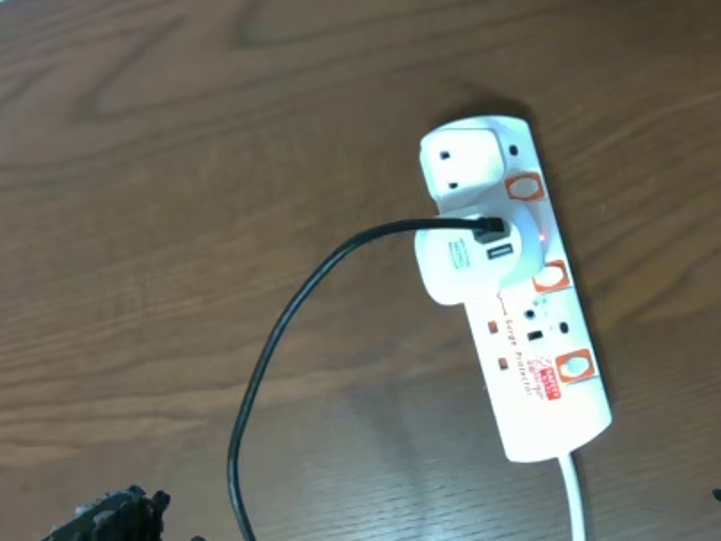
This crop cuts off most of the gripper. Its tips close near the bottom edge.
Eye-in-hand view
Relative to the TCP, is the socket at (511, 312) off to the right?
Yes
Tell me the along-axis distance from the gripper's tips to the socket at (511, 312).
About 23.7 cm
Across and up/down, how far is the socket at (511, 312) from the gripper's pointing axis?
Right 4.9 cm, then down 7.2 cm
